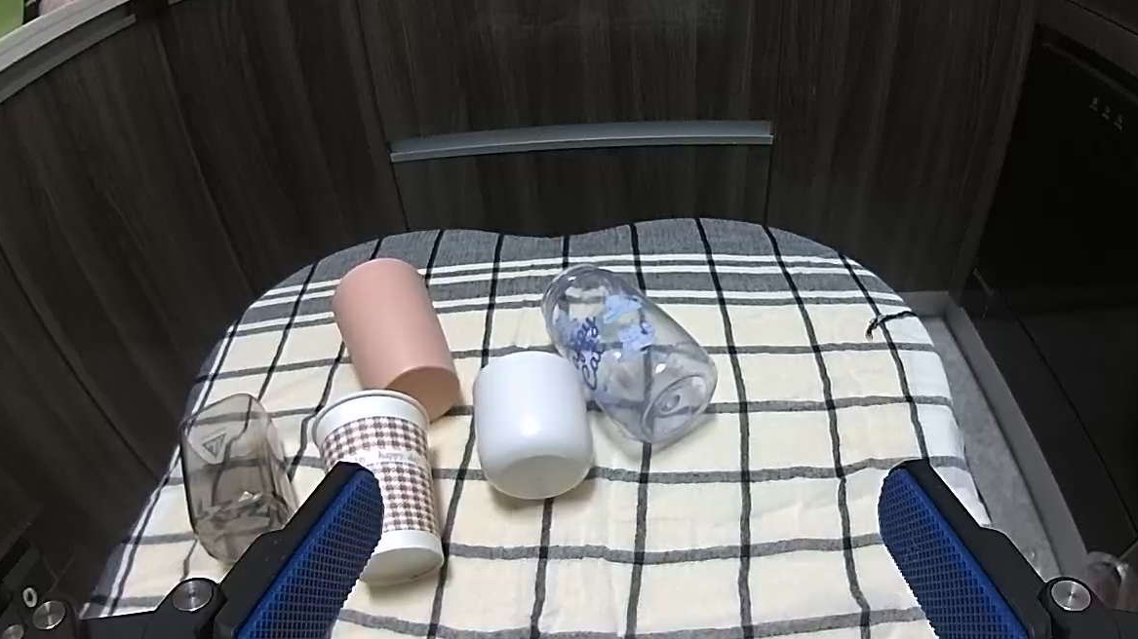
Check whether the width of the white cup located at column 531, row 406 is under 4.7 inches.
yep
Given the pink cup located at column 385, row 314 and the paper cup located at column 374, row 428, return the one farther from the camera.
the pink cup
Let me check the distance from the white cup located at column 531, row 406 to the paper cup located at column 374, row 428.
3.5 inches
